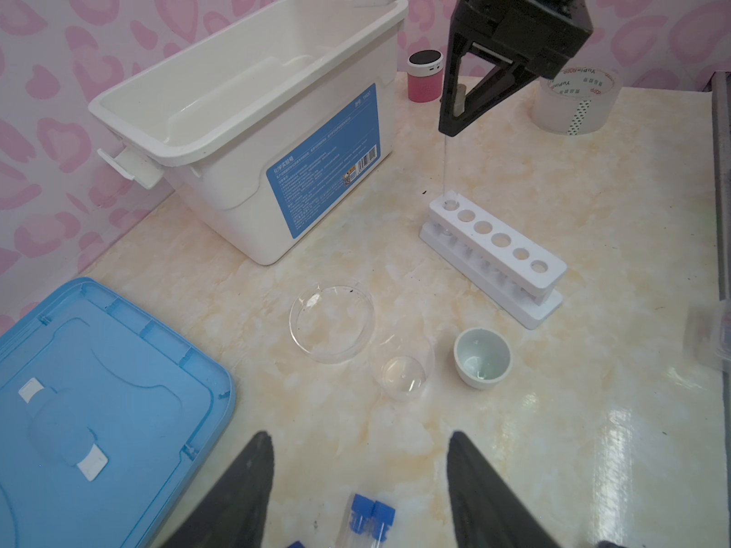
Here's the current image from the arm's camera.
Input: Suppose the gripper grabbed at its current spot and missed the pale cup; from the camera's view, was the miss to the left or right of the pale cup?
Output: left
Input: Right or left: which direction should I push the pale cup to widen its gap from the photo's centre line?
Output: right
